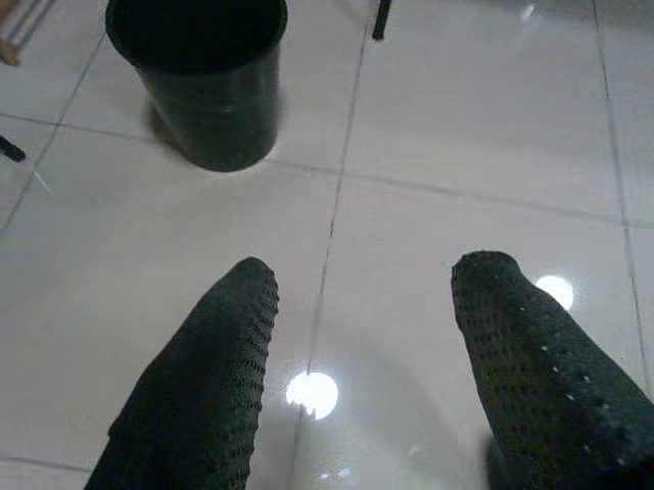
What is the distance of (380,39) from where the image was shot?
926 mm

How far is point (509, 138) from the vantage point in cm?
85.8

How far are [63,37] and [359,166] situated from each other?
0.673 meters

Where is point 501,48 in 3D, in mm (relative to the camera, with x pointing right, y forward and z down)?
(383, 946, -446)

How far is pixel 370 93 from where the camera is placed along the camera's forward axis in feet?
2.866

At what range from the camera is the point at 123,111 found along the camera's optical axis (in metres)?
0.819

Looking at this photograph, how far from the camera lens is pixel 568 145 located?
86.3cm

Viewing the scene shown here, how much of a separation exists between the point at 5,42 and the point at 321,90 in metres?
0.623

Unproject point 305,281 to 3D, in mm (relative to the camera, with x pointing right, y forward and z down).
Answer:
(-47, 715, 64)

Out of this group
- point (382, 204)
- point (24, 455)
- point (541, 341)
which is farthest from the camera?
point (382, 204)

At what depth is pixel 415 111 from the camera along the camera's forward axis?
865 mm

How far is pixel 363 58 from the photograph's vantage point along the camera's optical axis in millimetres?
904

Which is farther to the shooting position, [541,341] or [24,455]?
[24,455]

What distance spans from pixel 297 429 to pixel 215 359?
2.022 feet

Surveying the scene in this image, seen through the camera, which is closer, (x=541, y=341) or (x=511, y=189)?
(x=541, y=341)

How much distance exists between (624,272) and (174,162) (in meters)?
0.871

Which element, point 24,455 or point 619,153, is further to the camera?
point 619,153

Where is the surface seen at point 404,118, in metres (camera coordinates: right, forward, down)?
(0.147, 0.857, -0.257)

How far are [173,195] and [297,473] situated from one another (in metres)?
0.521

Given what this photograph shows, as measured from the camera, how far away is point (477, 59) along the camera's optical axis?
92.7 centimetres

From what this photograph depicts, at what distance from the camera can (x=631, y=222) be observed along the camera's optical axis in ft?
2.657

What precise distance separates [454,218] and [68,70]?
82.0 centimetres

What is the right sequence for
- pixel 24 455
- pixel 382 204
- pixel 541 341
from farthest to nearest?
pixel 382 204
pixel 24 455
pixel 541 341
